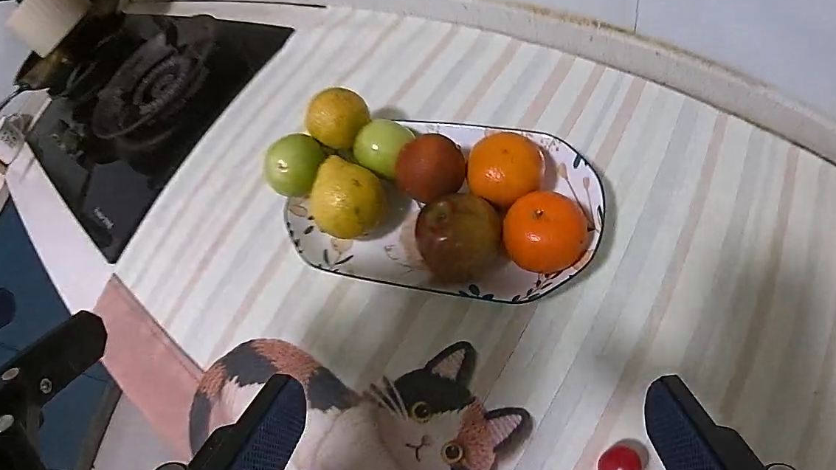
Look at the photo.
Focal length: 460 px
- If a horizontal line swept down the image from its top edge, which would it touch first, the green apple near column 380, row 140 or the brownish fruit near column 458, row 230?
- The green apple.
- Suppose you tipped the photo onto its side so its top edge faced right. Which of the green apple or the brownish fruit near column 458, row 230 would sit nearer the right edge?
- The green apple.
